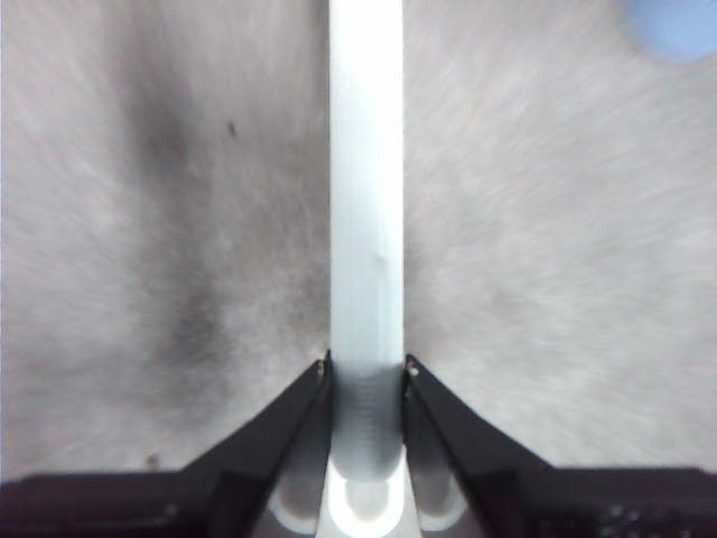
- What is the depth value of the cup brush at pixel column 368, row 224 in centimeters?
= 12
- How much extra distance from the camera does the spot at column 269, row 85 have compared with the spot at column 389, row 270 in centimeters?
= 8
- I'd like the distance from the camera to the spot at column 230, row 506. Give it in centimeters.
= 6
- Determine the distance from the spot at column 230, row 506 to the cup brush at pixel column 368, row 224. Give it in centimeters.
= 7
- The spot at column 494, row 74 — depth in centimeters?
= 21
